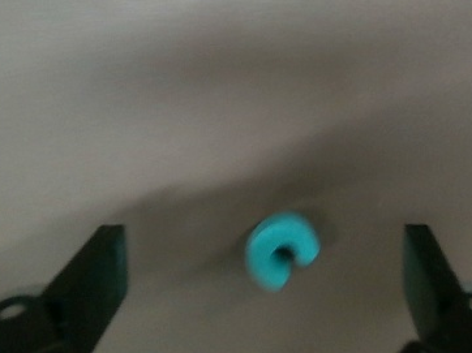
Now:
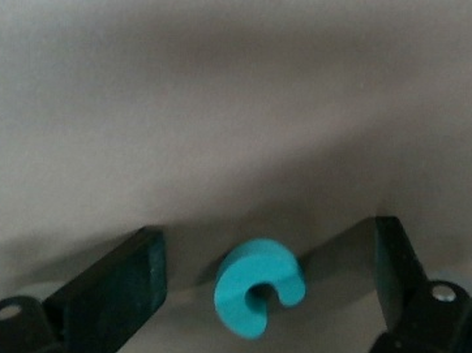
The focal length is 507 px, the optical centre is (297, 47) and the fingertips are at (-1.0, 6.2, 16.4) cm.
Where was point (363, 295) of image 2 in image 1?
[367, 253]
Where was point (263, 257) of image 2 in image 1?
[286, 226]
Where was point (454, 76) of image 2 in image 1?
[430, 89]
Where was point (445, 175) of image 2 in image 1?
[424, 165]
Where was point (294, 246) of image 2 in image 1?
[309, 218]
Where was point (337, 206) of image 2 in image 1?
[339, 187]
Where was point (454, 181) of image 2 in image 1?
[431, 170]
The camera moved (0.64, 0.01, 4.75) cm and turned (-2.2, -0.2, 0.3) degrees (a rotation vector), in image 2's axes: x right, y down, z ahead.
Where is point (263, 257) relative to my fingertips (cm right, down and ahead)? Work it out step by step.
Same point in image 1: (286, 226)
Lens distortion: small
With the camera's turn undone = (286, 226) rotated by (2.2, 0.2, -0.3) degrees = (289, 204)
Disparity in y = 204 - 257 = -53 px
Pixels from centre = 204 - 47 = 157 px
Depth = (focal length × move down - pixels from centre × move ahead) / disparity = (507 × 0.01 - 157 × 4.75) / (-53) = (5.07 - 745.75) / (-53) = -740.68 / (-53) = 14.0 cm
Right of the camera = (x - centre x) × depth / focal length = (263 - 297) × 14.0 / 507 = -0.9 cm
Down from the camera = (y - centre y) × depth / focal length = (257 - 47) × 14.0 / 507 = 5.8 cm
Offset = (right, down, depth) - fingertips = (-0.9, 5.8, 14.0) - (-1.0, 6.2, 16.4) = (0.1, -0.4, -2.4) cm
Would closing now pinch that exact spot? yes
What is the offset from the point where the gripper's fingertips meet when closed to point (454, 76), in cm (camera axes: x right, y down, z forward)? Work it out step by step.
Same point in image 1: (430, 89)
Lens distortion: small
With the camera's turn undone = (430, 89) rotated by (2.2, 0.2, -0.3) degrees = (432, 69)
Disparity in x = 432 - 454 = -22 px
Pixels from centre = 432 - 297 = 135 px
Depth = (focal length × move right - pixels from centre × move ahead) / disparity = (507 × 0.64 - 135 × 4.75) / (-22) = (324.48 - 641.25) / (-22) = -316.77 / (-22) = 14.4 cm
Right of the camera = (x - centre x) × depth / focal length = (454 - 297) × 14.4 / 507 = 4.5 cm
Down from the camera = (y - centre y) × depth / focal length = (76 - 47) × 14.4 / 507 = 0.8 cm
Offset = (right, down, depth) - fingertips = (4.5, 0.8, 14.4) - (-1.0, 6.2, 16.4) = (5.5, -5.4, -2.0) cm
Would closing now pinch that exact spot? no
